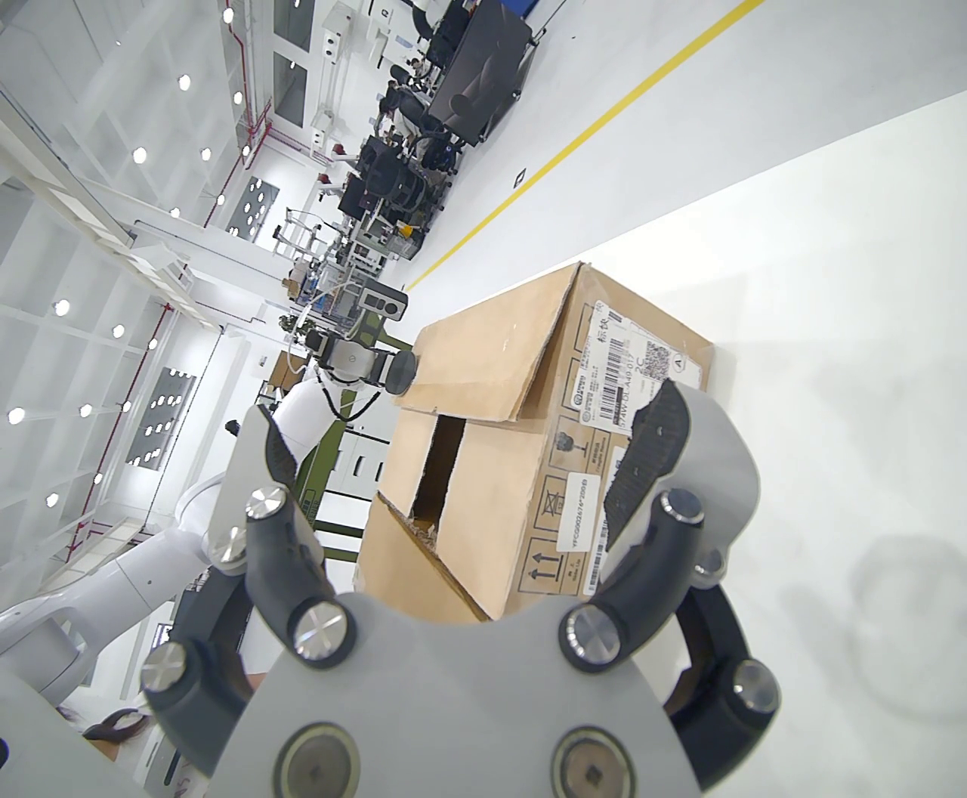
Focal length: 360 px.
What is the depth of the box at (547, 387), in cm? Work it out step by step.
Real span ≈ 23.4 cm
Edge pixels: (448, 571), (607, 277)
Apparent span = √((607 - 448)² + (571 - 277)²) = 334 px
Distance from the camera = focal length · real span / apparent span = 360 · 23.4 / 334 = 25.2 cm
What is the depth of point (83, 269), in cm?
407.2
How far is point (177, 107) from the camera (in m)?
4.197
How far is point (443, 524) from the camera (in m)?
0.276
